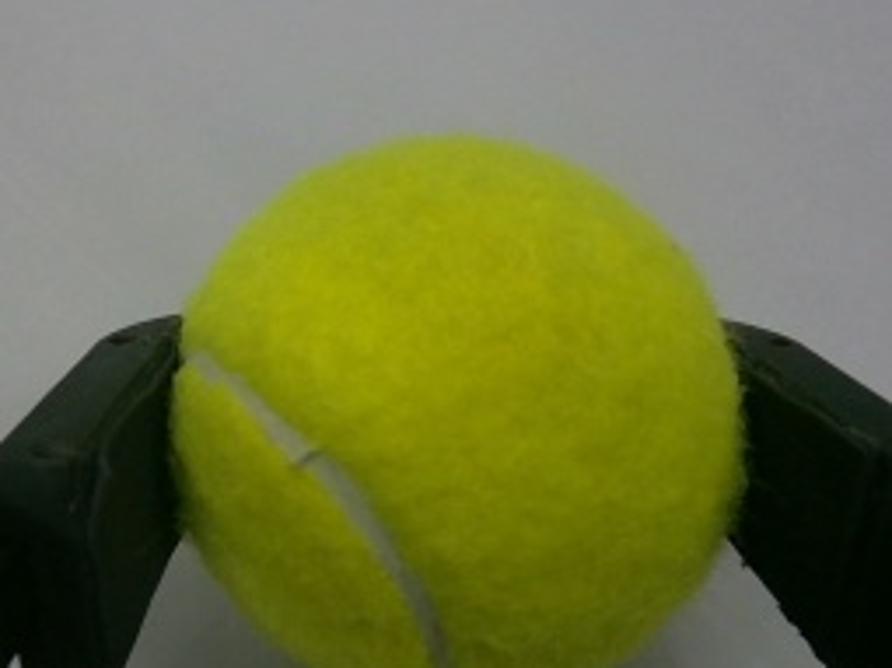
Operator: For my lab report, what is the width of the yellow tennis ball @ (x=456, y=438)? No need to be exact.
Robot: 2 inches
